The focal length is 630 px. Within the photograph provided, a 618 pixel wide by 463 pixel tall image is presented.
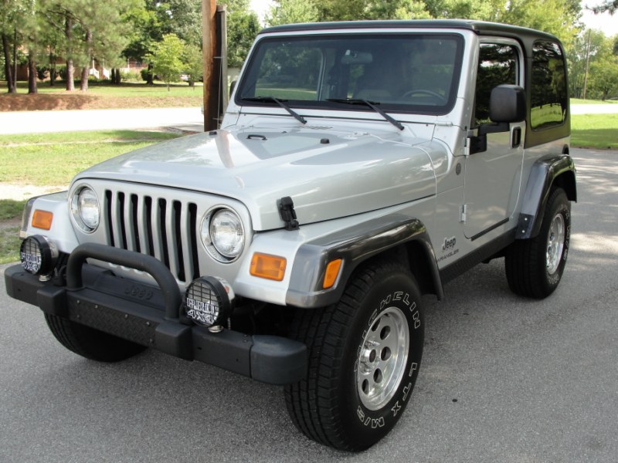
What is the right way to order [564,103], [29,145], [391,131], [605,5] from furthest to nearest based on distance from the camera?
[605,5] → [29,145] → [564,103] → [391,131]

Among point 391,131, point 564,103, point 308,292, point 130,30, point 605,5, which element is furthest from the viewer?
point 130,30

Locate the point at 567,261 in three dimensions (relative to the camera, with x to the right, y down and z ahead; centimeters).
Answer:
(248, 29, 600)

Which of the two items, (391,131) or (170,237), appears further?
(391,131)

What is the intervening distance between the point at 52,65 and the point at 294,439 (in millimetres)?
44030

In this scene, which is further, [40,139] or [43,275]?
[40,139]

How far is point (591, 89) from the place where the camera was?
74.8 m

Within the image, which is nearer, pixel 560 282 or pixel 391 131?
pixel 391 131

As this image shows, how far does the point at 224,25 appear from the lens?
7.97 m

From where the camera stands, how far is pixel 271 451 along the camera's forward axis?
9.64ft

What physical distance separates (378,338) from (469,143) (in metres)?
1.33

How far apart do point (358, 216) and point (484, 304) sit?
2.34 meters

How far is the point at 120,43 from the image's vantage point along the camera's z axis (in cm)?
3372

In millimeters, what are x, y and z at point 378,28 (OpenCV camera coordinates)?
(436, -1264, 3895)

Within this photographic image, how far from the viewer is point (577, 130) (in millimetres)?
20297

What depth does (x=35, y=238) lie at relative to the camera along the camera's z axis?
10.00 ft

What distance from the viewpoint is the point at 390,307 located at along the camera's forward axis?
289cm

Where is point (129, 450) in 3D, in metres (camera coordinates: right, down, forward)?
(-0.84, 1.03, 2.93)

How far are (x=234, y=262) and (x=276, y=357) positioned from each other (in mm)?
452

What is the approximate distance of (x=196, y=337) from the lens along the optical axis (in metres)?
2.51

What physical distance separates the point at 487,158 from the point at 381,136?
2.53ft

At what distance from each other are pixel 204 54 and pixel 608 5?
15.9 meters

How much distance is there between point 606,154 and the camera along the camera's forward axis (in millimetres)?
14055
